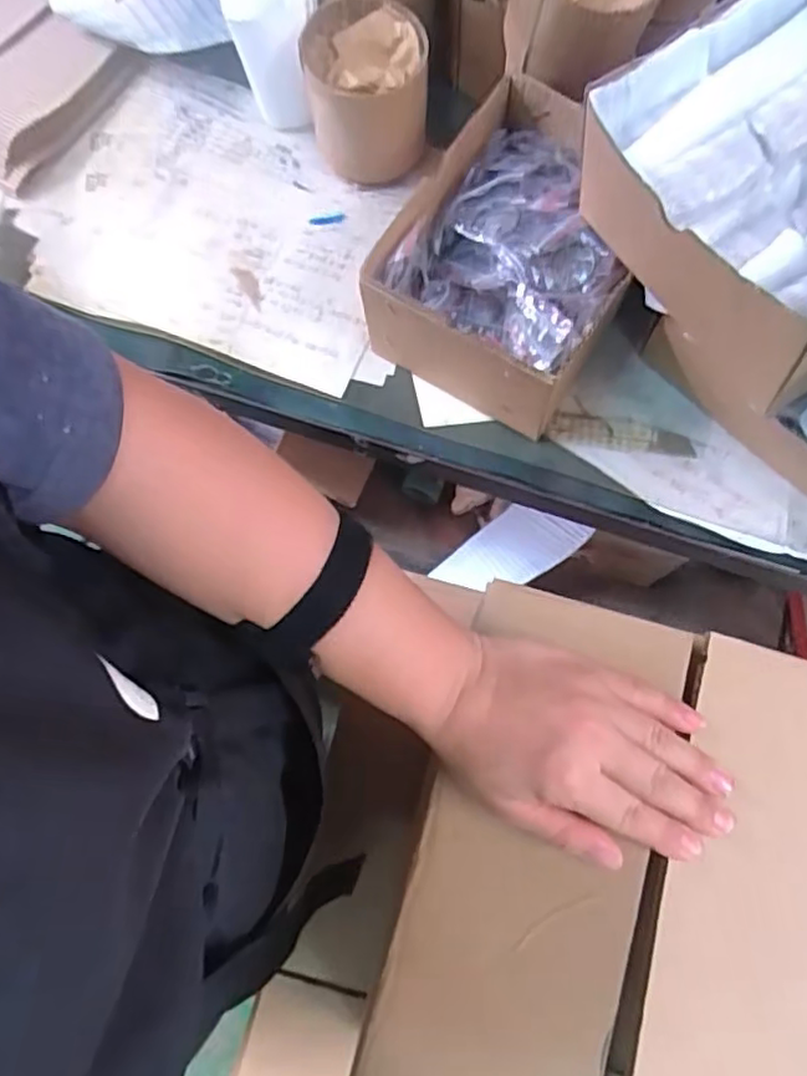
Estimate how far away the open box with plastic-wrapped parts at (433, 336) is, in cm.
51.3
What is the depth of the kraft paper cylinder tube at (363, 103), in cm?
55.8
